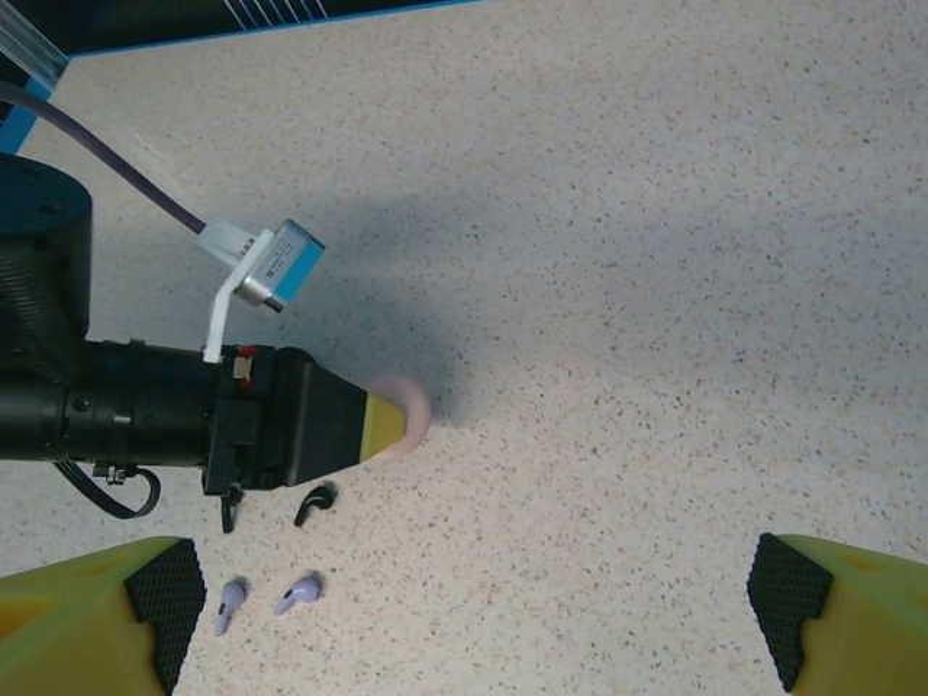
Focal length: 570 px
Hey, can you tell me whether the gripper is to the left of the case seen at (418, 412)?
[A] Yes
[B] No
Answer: B
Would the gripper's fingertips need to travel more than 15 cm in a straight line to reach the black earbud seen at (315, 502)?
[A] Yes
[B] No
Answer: A
